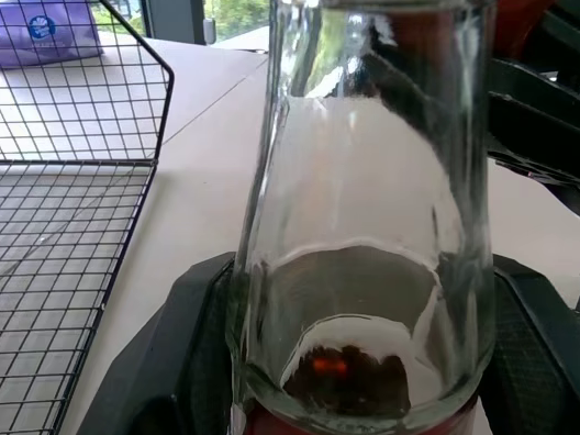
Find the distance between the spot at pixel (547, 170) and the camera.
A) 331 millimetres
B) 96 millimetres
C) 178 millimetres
B
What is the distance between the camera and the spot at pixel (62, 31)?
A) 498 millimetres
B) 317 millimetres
A
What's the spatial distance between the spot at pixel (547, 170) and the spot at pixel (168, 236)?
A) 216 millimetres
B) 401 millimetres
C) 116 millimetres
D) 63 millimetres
A
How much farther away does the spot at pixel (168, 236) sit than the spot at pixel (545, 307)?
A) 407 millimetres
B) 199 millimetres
B
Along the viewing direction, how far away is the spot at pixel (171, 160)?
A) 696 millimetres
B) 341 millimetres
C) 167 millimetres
B
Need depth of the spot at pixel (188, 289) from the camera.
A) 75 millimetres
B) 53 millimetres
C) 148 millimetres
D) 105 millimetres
A
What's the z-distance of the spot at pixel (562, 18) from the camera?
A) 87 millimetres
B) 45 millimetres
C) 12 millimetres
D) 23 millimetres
A
